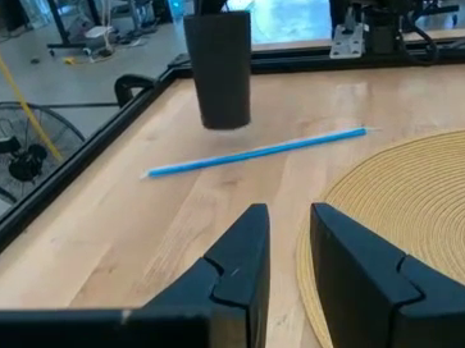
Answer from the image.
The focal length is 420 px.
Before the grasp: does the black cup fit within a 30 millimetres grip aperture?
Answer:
No.
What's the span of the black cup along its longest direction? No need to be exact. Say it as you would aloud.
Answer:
One hundred thirty-three millimetres.
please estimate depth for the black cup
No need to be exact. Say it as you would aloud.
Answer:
Four hundred forty-five millimetres.
